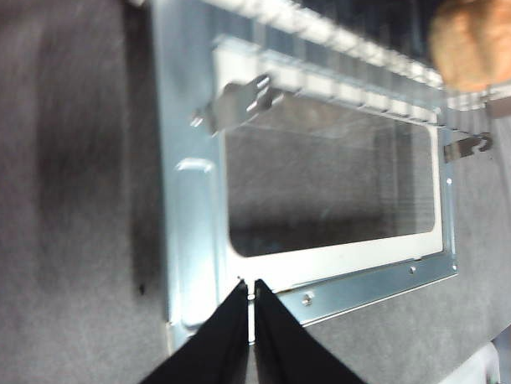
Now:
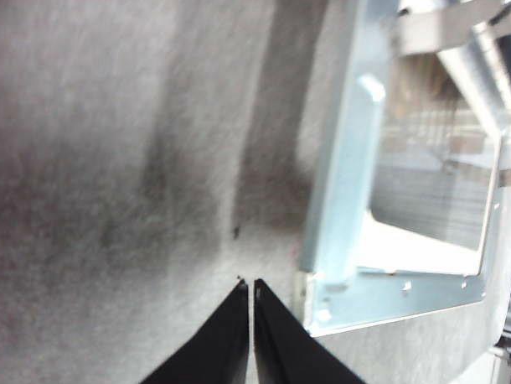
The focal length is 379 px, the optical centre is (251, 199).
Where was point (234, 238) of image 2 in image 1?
[142, 294]
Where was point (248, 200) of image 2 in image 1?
[147, 262]
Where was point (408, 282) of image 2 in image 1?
[310, 292]
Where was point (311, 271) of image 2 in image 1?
[168, 320]
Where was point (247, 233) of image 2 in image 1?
[154, 286]
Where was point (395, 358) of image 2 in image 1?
[379, 344]
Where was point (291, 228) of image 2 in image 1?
hidden
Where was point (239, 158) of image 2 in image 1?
[127, 234]
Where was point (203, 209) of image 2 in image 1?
[102, 282]
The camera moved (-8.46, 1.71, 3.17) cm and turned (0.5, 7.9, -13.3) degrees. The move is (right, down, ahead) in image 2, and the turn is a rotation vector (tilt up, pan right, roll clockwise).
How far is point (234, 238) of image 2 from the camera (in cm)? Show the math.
Match in image 1: (142, 294)
Lens distortion: small
Without the rotation = (142, 294) rotated by (-0.5, -7.9, 13.3) degrees = (62, 267)
Shift in x = 62 − 234 = -172 px
Pixels from centre = 62 − 251 = -189 px
Depth = (focal length × move right − pixels from centre × move ahead) ÷ shift = (379 × (-8.46) − (-189) × 3.17) ÷ (-172) = (-3206.34 − (-599.13)) ÷ (-172) = -2607.21 ÷ (-172) = 15.2 cm
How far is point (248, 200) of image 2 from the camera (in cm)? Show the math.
Match in image 1: (147, 262)
Lens distortion: small
Without the rotation = (147, 262) rotated by (-0.5, -7.9, 13.3) degrees = (75, 235)
Shift in x = 75 − 248 = -173 px
Pixels from centre = 75 − 251 = -176 px
Depth = (focal length × move right − pixels from centre × move ahead) ÷ shift = (379 × (-8.46) − (-176) × 3.17) ÷ (-173) = (-3206.34 − (-557.92)) ÷ (-173) = -2648.42 ÷ (-173) = 15.3 cm
